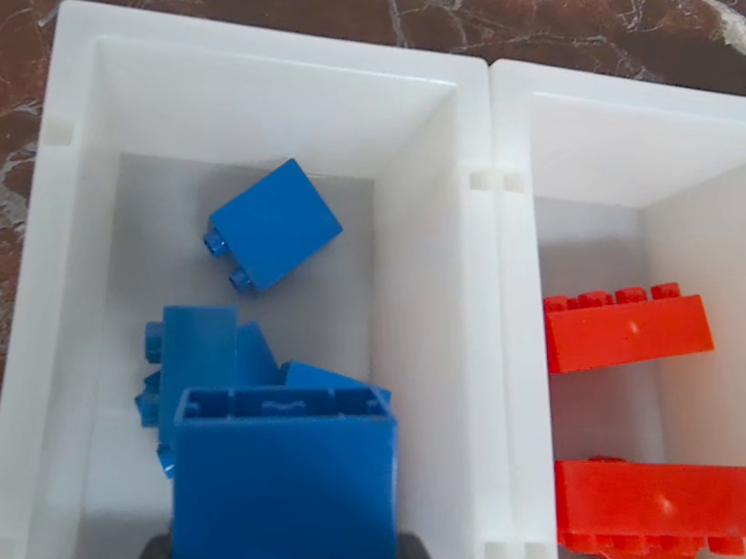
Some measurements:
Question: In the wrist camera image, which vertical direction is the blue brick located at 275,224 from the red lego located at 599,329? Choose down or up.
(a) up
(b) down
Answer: (a)

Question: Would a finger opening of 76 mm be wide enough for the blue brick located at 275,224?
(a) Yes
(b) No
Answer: (a)

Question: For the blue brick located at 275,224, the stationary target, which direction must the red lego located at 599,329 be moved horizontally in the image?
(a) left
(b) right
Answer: (a)

